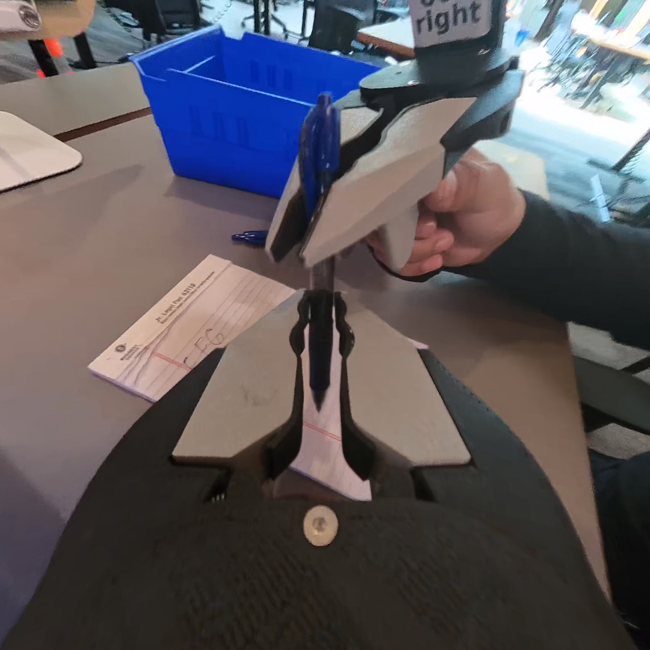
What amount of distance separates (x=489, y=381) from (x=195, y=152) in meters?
0.355

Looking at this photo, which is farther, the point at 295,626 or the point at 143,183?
the point at 143,183

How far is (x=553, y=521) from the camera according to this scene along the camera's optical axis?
0.180 ft

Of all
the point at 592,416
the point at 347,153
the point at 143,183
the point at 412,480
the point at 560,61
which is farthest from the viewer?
the point at 560,61

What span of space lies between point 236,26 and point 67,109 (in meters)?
4.881

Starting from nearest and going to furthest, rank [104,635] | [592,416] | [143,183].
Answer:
[104,635] < [143,183] < [592,416]

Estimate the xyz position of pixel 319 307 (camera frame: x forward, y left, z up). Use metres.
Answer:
(0.128, 0.002, 0.008)

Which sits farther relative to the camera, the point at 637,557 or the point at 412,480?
the point at 637,557

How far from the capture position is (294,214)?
104 mm

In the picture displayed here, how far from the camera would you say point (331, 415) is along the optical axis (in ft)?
0.642

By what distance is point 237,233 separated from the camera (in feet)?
0.953

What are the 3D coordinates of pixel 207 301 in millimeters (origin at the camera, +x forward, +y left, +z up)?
(233, 93, 19)

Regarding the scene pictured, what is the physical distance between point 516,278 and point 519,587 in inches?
11.23

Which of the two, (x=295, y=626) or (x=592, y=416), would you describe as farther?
(x=592, y=416)

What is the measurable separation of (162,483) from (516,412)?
24.2 centimetres

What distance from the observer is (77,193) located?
285 millimetres

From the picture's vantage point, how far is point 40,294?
212 millimetres

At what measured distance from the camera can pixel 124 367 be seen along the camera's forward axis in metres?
0.189

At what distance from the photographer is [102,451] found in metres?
0.162

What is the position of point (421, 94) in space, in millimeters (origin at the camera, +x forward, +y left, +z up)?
(138, -45, 109)

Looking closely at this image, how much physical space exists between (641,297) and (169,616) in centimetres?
35.4

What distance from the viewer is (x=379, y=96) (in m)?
0.146

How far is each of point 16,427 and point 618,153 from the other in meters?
5.055
